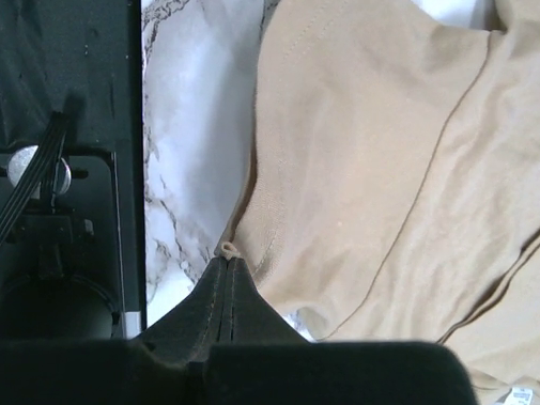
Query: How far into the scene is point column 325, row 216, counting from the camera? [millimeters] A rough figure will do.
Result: 250 mm
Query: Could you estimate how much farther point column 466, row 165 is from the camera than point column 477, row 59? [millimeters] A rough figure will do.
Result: 34 mm
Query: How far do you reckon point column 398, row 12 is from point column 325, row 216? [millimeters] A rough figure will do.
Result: 113 mm
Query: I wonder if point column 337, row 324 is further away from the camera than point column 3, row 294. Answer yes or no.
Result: Yes
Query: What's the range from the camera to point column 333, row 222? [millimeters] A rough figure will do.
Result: 255 mm
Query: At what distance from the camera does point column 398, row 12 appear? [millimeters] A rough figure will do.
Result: 202 mm
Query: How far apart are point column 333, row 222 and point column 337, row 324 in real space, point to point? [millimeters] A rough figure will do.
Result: 80 mm
